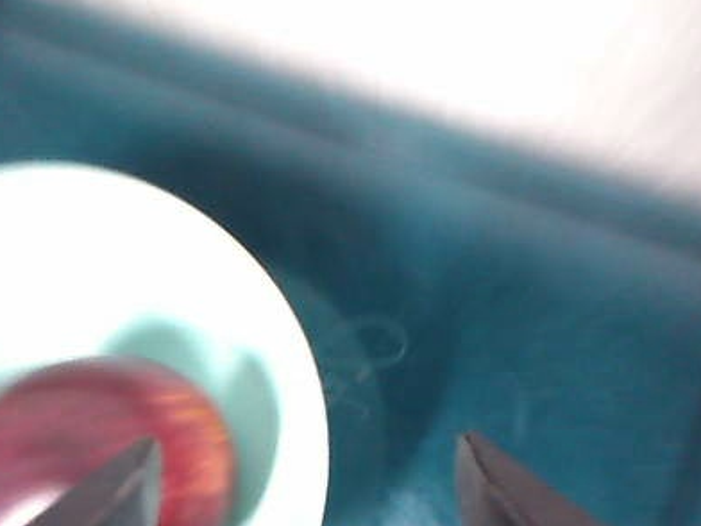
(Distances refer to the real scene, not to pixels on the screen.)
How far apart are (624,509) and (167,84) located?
0.17 meters

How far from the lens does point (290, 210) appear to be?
22.1cm

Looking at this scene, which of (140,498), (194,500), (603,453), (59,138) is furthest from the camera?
(59,138)

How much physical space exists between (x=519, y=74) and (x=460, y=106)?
1.8cm

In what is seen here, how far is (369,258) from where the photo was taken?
0.22 m

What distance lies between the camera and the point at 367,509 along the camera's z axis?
8.20 inches

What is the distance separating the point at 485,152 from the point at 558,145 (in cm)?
1.9

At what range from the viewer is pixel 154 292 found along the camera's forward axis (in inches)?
8.34

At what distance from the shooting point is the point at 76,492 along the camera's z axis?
101 mm

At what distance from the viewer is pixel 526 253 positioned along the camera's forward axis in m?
0.21

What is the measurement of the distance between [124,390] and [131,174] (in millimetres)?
76

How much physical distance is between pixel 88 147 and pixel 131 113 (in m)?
0.02

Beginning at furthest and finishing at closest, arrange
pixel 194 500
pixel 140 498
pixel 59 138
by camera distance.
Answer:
pixel 59 138, pixel 194 500, pixel 140 498

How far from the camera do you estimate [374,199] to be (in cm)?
21.8

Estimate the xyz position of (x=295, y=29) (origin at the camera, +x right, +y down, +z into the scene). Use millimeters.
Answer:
(-15, -66, 228)

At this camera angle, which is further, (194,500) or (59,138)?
(59,138)

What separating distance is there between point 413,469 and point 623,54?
0.12 m

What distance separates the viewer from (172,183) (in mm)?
226

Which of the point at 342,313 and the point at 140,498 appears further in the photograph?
the point at 342,313

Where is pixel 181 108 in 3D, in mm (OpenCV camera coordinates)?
(-48, -44, 228)

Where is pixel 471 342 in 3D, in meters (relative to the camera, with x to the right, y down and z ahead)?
(0.031, 0.021, 0.210)

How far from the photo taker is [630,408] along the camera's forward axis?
0.20 m
